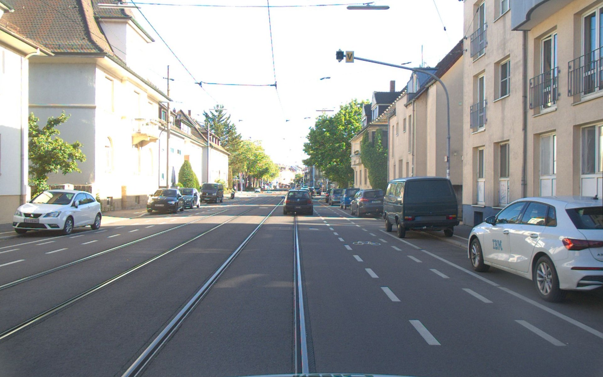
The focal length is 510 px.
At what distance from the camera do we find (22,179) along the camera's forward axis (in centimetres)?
2082

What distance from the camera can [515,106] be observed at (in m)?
16.5

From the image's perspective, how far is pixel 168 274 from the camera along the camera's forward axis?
9.00m

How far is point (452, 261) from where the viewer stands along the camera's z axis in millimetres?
11378

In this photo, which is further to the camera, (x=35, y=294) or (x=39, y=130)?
(x=39, y=130)

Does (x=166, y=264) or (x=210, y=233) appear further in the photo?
(x=210, y=233)

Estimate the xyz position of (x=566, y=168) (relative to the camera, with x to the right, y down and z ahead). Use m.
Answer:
(6.84, -0.42, 13.36)

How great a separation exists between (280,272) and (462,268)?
3771 mm

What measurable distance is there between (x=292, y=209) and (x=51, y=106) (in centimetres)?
1473

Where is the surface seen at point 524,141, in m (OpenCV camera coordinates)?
(6.72, -1.29, 15.65)

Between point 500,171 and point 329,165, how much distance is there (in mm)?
46460

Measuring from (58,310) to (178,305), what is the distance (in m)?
1.46

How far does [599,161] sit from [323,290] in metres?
8.41

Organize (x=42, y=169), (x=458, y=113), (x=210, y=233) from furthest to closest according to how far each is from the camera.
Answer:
(x=458, y=113) → (x=42, y=169) → (x=210, y=233)

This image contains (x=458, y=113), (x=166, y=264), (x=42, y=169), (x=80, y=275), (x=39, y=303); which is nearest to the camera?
(x=39, y=303)

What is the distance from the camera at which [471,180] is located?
67.3 feet

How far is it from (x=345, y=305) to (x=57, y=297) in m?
4.04

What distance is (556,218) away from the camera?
7506 mm

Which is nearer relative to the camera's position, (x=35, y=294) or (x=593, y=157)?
(x=35, y=294)

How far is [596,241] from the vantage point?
21.8ft

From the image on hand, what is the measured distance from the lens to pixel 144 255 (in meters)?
11.4

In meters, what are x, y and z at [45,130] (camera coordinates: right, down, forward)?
(-14.74, -2.97, 28.65)

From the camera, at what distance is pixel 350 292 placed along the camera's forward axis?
25.1ft
